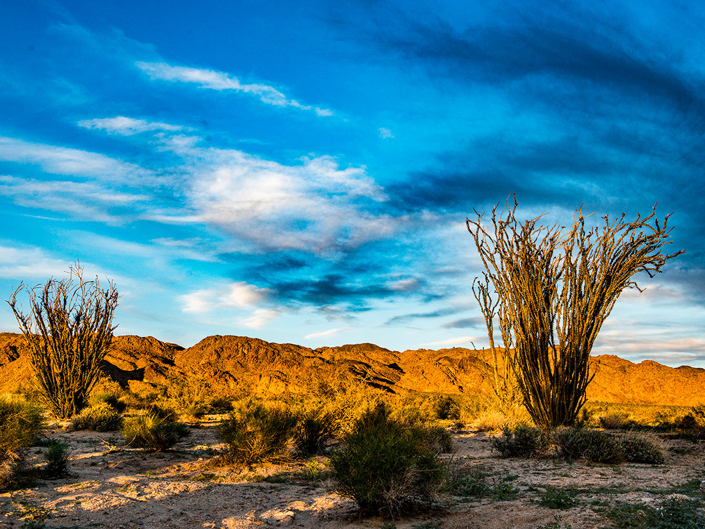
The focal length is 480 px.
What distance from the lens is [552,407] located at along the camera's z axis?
11267 mm

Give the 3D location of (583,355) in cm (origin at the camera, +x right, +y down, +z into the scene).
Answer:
(532, 210, 1113)

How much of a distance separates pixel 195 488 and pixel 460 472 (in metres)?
4.74

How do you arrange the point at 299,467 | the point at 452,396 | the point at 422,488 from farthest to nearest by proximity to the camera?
the point at 452,396, the point at 299,467, the point at 422,488

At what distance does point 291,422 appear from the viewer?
37.0ft

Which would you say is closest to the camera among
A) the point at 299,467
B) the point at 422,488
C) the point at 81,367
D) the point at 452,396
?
the point at 422,488

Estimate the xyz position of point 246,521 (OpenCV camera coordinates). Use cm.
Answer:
(-138, 336, 627)

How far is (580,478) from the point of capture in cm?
812

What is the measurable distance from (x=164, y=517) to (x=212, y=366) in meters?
34.7

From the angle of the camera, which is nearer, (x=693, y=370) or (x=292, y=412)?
(x=292, y=412)

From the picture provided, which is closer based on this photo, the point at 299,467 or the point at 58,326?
the point at 299,467

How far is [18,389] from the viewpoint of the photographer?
2263 centimetres

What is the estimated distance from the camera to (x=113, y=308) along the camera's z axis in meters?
19.2

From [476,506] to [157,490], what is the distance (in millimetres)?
4922

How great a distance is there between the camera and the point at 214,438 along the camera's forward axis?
1437cm

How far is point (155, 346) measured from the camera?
145ft

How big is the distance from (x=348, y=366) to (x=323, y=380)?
10.6 meters

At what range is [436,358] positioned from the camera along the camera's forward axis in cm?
4397

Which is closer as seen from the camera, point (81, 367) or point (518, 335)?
point (518, 335)

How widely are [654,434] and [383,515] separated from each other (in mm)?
10132

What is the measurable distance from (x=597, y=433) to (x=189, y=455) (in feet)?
30.0

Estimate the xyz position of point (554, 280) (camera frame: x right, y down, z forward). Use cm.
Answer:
(477, 38, 1141)

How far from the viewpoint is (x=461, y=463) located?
33.1 feet
